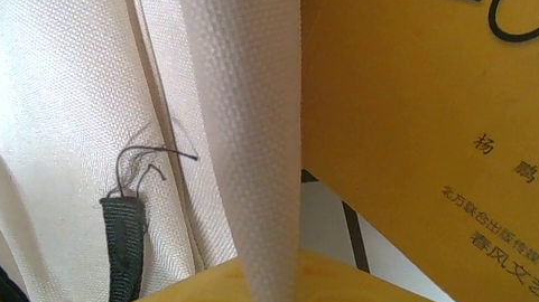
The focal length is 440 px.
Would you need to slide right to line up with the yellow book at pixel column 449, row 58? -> Yes.
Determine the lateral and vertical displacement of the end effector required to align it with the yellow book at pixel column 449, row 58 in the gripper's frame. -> Right: 3.3cm; up: 4.3cm.
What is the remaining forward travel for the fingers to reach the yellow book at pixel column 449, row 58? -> About 1.4cm.
